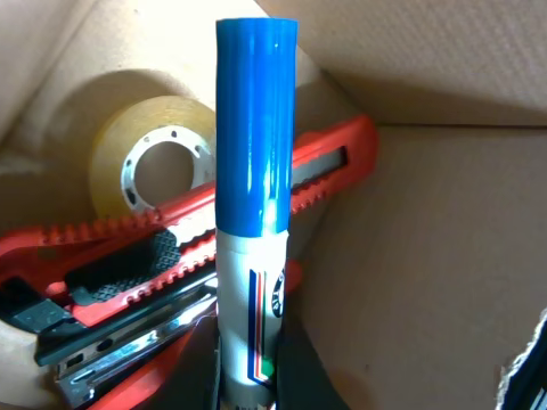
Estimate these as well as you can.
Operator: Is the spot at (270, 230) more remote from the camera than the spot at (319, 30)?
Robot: no
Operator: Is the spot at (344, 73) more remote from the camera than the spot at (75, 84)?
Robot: yes
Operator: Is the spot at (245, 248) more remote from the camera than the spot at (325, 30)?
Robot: no
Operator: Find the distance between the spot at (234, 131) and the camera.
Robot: 68 millimetres
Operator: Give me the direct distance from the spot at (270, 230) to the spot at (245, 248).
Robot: 6 millimetres
